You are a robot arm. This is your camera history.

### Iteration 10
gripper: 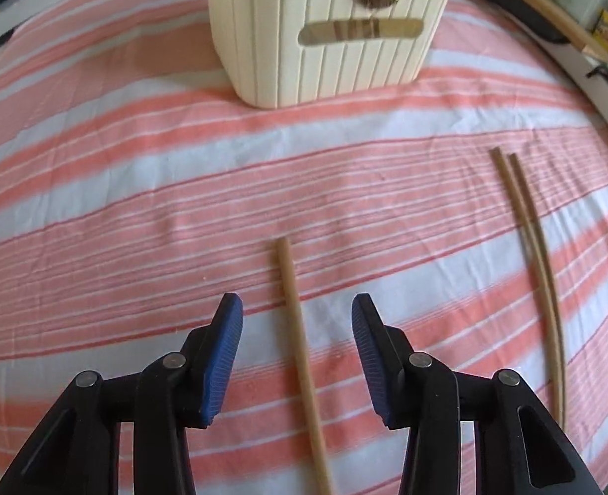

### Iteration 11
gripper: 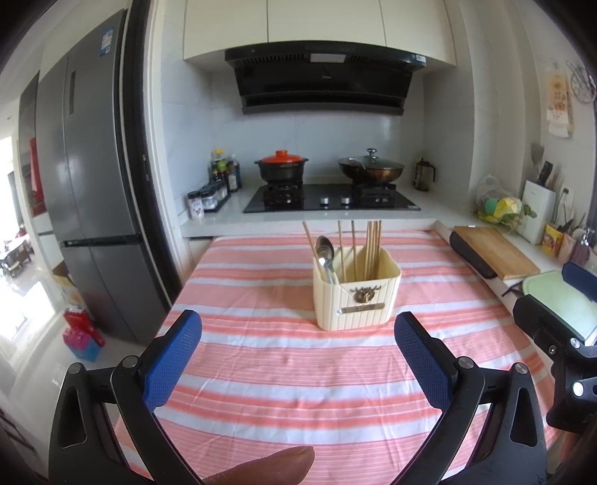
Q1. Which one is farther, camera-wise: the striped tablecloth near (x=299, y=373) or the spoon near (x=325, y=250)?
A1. the spoon

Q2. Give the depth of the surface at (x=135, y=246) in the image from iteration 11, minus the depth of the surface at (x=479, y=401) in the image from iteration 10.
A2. 75.5 centimetres

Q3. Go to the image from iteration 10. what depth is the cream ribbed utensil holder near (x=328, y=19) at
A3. 14.0 centimetres

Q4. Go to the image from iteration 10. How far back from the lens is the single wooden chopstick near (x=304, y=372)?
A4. 14.0 centimetres

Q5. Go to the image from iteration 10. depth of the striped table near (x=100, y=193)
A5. 16.0 centimetres

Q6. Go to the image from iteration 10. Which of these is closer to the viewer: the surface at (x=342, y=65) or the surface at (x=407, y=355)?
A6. the surface at (x=407, y=355)

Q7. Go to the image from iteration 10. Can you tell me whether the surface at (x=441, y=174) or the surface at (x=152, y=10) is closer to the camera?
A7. the surface at (x=441, y=174)

